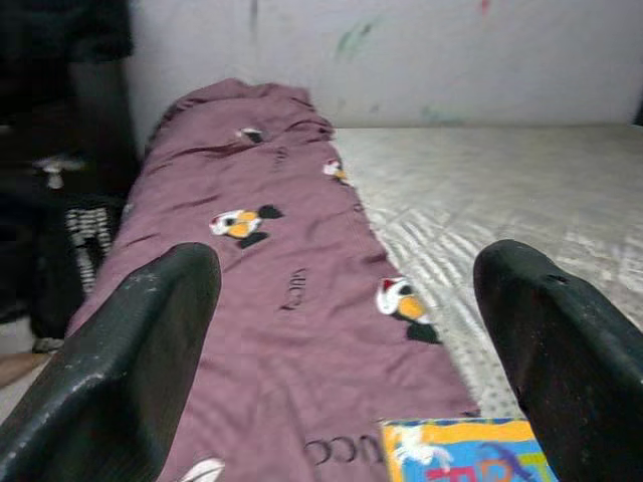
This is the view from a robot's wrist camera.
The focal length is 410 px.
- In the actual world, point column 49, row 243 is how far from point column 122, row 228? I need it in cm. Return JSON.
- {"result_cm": 38.1}
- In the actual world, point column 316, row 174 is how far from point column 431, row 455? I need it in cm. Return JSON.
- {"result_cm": 67.9}
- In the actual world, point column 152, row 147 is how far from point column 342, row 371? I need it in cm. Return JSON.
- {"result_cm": 86.8}
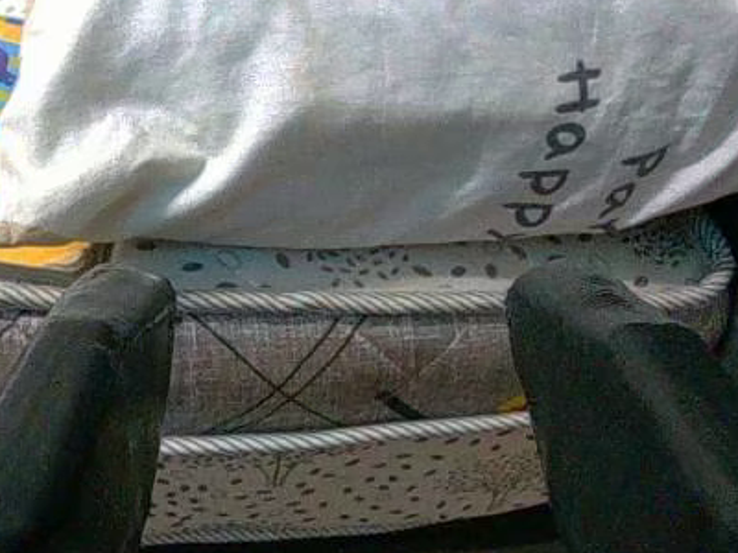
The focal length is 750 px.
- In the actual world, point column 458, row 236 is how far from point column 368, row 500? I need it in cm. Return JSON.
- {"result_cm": 17.4}
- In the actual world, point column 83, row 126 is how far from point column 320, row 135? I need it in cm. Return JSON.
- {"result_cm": 8.0}
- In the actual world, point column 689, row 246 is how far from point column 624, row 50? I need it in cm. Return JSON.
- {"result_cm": 12.6}
